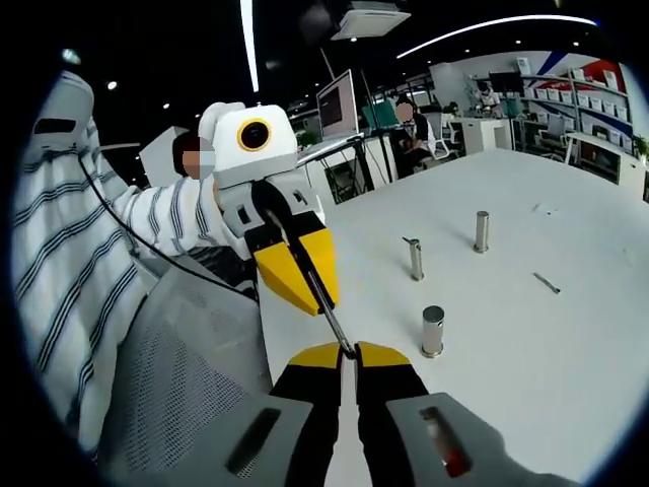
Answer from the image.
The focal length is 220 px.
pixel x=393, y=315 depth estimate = 25.7 cm
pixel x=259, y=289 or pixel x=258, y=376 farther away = pixel x=259, y=289
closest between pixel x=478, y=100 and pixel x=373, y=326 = pixel x=373, y=326
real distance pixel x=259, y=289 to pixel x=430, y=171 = 66.1 cm
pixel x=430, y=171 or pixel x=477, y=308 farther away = pixel x=430, y=171
